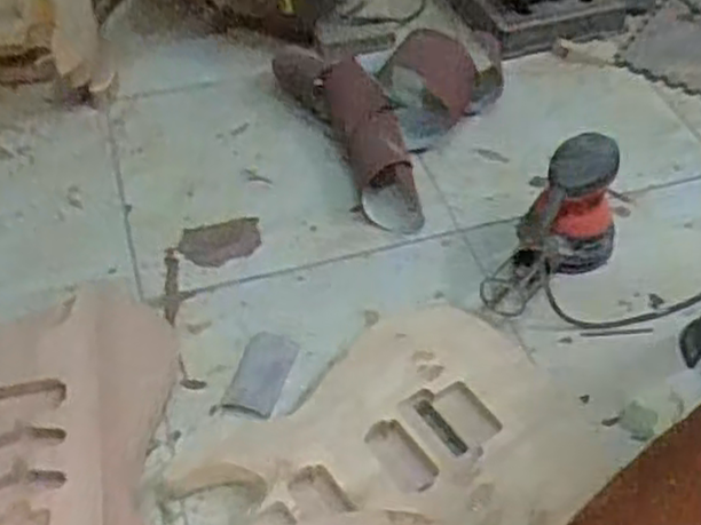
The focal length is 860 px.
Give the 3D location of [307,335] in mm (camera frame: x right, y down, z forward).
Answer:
(-47, 82, 960)

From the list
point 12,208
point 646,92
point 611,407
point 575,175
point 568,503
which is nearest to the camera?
point 568,503

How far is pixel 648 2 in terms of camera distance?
139.6 cm

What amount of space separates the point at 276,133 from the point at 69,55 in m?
0.293

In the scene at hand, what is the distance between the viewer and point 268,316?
38.46 inches

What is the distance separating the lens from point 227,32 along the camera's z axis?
127.6cm

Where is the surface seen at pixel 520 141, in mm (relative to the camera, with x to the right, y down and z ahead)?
(239, -170, 1195)

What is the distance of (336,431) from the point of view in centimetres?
82.2

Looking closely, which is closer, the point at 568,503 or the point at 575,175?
the point at 568,503

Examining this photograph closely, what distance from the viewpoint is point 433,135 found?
3.878ft

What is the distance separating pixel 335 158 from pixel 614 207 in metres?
0.383

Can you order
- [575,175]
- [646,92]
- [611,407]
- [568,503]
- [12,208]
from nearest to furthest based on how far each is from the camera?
1. [568,503]
2. [611,407]
3. [575,175]
4. [12,208]
5. [646,92]

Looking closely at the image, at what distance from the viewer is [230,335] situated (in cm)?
95.6

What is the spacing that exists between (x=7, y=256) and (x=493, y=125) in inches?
25.83

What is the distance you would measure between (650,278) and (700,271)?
2.75 inches

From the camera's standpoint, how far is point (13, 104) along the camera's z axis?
4.036 feet

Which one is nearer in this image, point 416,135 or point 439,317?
point 439,317

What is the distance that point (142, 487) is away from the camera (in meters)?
0.843

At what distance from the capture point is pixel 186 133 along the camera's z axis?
45.91 inches

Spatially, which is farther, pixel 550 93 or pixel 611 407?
pixel 550 93

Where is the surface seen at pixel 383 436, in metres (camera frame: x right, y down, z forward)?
(0.032, 0.168, 0.824)

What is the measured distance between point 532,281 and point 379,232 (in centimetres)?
20.8

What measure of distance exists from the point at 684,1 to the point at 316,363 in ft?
2.967
